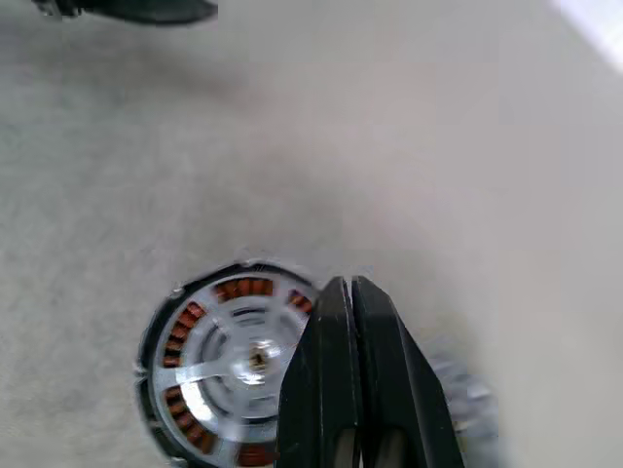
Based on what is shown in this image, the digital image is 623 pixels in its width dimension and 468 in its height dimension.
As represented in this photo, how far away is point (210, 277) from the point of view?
0.136 meters

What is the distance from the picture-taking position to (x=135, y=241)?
191 millimetres

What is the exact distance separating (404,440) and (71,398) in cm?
14.5

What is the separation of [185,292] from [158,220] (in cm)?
8.1

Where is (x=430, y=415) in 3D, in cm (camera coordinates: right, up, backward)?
(2.0, -3.0, -6.2)

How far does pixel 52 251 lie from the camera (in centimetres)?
17.8

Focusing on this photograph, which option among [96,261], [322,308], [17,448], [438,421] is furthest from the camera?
[96,261]

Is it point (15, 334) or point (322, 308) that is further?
point (15, 334)

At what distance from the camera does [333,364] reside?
2.69 inches

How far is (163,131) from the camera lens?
22.8 cm

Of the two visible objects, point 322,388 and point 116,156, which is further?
point 116,156

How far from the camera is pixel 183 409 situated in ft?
0.349

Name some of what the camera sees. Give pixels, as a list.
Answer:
- grey lid (216, 369)

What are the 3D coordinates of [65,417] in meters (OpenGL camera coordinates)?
(-0.093, -0.072, -0.147)

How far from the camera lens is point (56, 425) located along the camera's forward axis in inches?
5.73

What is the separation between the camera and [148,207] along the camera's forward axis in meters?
0.202

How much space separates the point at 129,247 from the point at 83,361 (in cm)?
5.5
